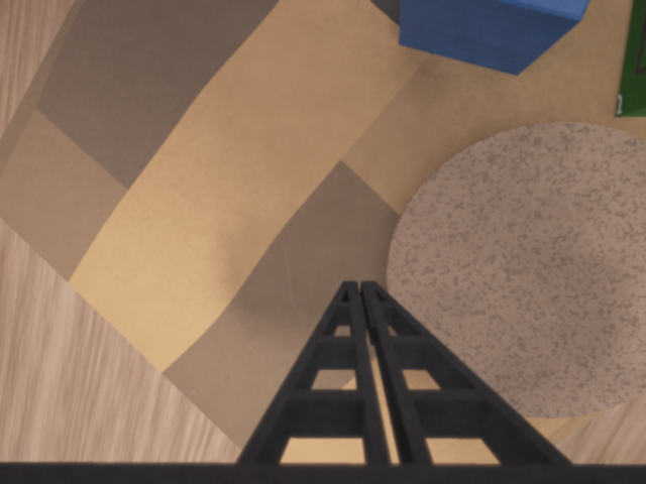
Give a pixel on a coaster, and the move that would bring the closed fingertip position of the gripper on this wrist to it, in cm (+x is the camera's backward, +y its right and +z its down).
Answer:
(534,265), offset (-0.7, 6.0, -0.7)

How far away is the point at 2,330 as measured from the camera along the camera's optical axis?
6.78 inches

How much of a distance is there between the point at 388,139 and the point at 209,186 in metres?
0.072

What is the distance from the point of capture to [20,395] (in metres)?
0.177

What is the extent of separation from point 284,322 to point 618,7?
0.497 feet

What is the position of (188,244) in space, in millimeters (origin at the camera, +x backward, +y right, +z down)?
(-144, -56, 1)

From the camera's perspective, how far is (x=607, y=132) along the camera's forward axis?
105mm

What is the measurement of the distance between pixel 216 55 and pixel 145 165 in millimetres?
52

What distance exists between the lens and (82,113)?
0.143 m

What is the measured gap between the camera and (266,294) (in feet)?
0.461

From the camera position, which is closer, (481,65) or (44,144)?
(481,65)

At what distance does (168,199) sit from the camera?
0.142m

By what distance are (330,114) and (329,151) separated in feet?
0.043

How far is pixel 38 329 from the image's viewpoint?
6.59 inches

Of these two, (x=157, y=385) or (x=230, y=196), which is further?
(x=157, y=385)

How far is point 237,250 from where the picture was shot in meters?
0.140

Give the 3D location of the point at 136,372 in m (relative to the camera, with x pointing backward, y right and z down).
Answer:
(-0.160, -0.087, 0.061)

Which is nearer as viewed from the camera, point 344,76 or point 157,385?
point 344,76
